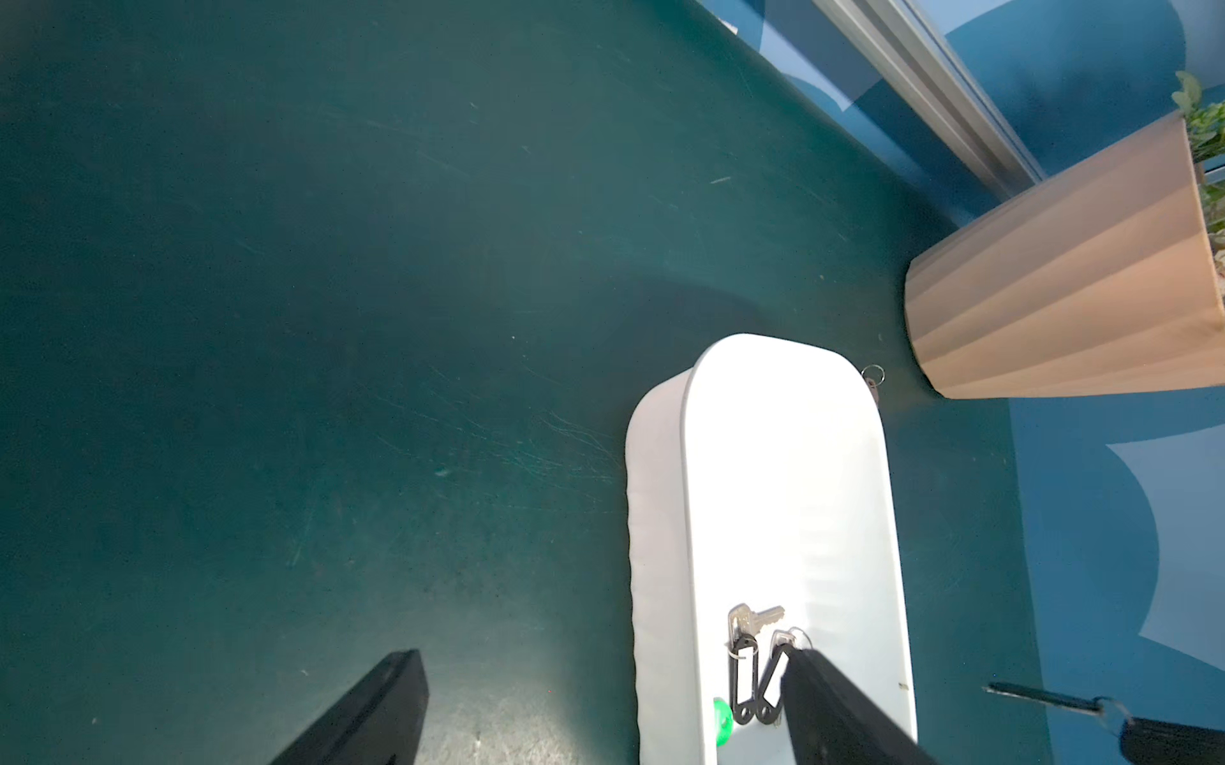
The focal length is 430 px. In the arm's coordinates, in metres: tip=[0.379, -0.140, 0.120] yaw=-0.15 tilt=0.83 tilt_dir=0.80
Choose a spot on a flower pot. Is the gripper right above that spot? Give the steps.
Flower pot: at (1065, 298)
Where the gripper would land: (473, 568)
Gap right in the image ≈ 0.390 m
Gap up in the image ≈ 0.157 m
Image right, in the arm's axes = (cos(yaw), sin(yaw)) = (cos(-0.15), sin(-0.15)) = (0.989, -0.149)
Image up, in the arm's axes = (-sin(yaw), cos(yaw)) = (0.149, 0.989)
Move = gap right × image right + gap up × image up = 0.390 × (0.989, -0.149) + 0.157 × (0.149, 0.989) = (0.409, 0.097) m
Target = tip + move = (0.379, -0.140) + (0.409, 0.097) = (0.788, -0.043) m
Length of the move = √(0.409² + 0.097²) = 0.420 m
Lined up (within 0.02 m)? 0.420 ≥ 0.02, so no
